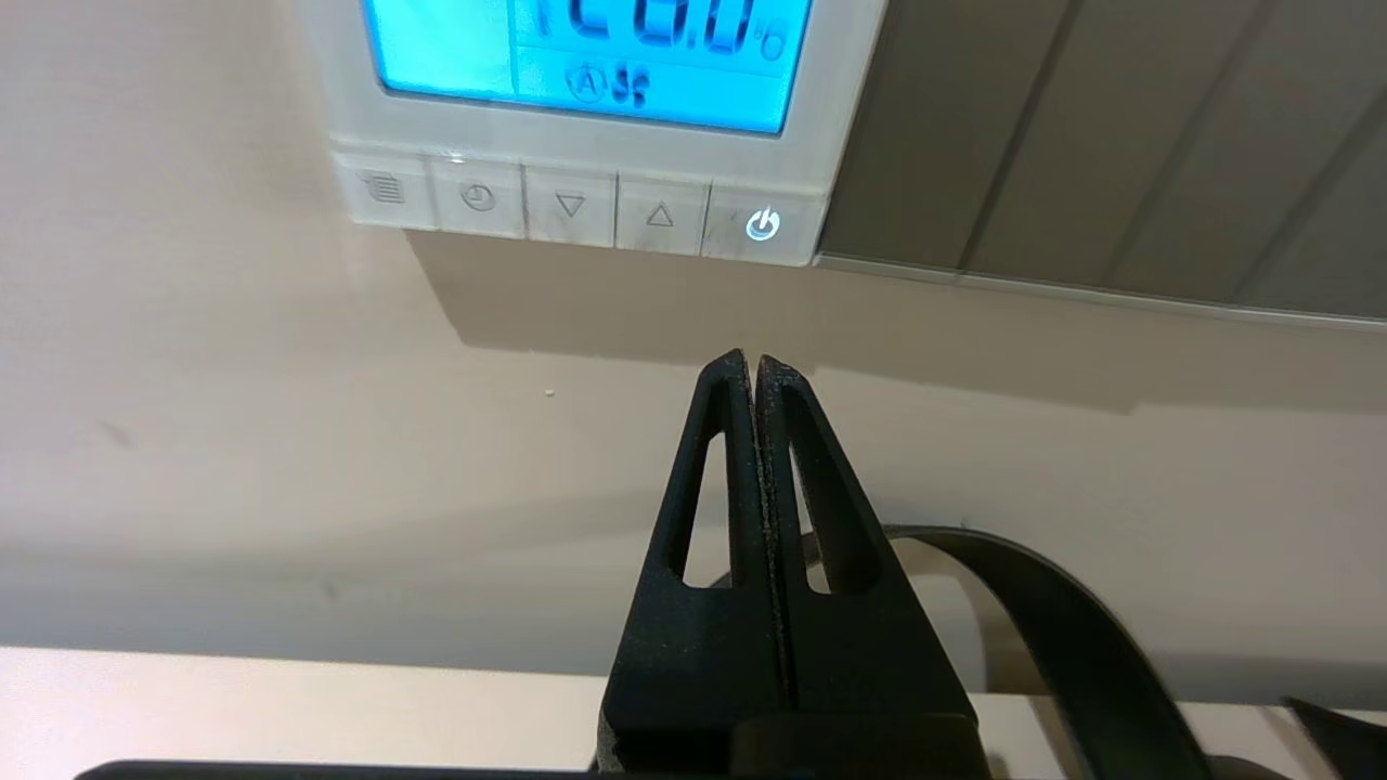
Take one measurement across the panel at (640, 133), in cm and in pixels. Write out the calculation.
Real size ≈ 8.4 cm
Endpoints: (328, 133), (848, 133)
Size in pixels = 848 − 328 = 520 px
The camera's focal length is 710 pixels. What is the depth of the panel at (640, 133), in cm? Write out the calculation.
Depth = focal length × real size ÷ size in pixels = 710 × 8.4 ÷ 520 = 11.5 cm
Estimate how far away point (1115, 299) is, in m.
0.140
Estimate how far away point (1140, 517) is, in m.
0.225
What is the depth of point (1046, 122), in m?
0.116
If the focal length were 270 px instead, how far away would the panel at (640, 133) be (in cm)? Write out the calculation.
Depth = focal length × real size ÷ size in pixels = 270 × 8.4 ÷ 520 = 4.4 cm
